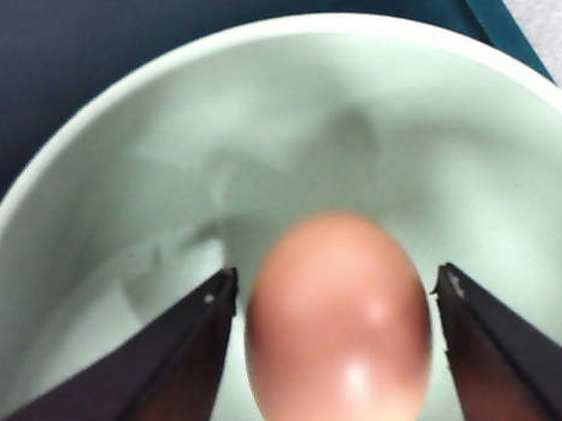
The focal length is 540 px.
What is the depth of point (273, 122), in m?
0.131
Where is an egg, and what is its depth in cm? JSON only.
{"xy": [339, 324], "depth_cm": 10.0}
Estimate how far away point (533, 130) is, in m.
0.111
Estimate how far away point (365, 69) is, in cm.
11.5
